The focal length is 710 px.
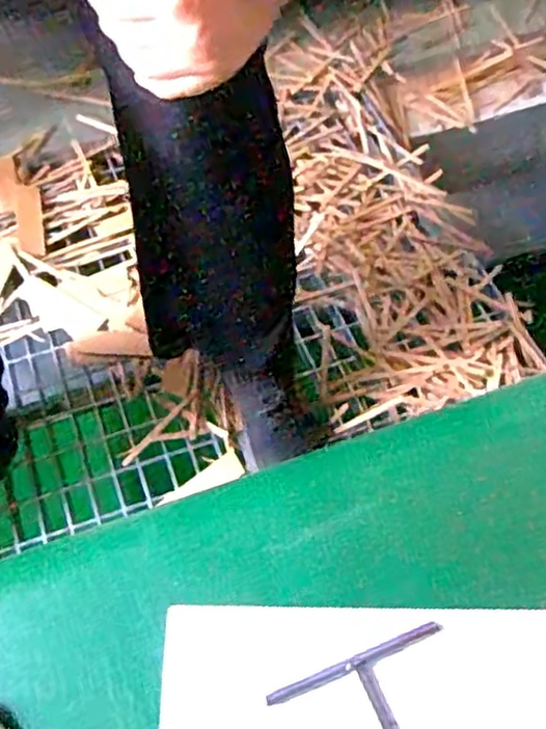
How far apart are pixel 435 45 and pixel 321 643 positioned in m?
1.286

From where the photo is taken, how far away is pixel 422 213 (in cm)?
121.2

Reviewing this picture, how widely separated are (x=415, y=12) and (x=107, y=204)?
0.759 m

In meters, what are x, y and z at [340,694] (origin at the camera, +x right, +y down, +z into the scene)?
(0.049, 0.239, 0.502)

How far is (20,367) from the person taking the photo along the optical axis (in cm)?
104.4

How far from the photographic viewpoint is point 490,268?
1165mm

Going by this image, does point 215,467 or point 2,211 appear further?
point 2,211

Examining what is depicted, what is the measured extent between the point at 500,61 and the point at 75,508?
47.07 inches

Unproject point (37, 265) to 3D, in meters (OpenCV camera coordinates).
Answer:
(-0.364, -0.153, 1.121)

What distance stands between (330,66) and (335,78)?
0.131 ft

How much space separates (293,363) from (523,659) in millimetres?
570

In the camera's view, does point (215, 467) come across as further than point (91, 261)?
No

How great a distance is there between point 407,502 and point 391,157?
0.608 meters

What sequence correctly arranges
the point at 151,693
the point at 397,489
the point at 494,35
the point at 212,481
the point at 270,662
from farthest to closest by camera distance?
the point at 494,35 → the point at 397,489 → the point at 212,481 → the point at 151,693 → the point at 270,662

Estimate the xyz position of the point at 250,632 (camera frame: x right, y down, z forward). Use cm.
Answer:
(-1.7, 20.1, 52.4)

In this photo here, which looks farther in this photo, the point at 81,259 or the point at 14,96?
the point at 14,96

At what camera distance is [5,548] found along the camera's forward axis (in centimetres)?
90.7

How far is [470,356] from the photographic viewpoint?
104.4 centimetres

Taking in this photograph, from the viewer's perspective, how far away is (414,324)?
3.513ft

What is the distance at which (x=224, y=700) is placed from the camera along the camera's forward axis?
0.499 m

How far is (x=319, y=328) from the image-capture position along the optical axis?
107.7 cm

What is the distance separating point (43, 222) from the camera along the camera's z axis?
118.8cm

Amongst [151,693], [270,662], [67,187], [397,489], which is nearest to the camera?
[270,662]
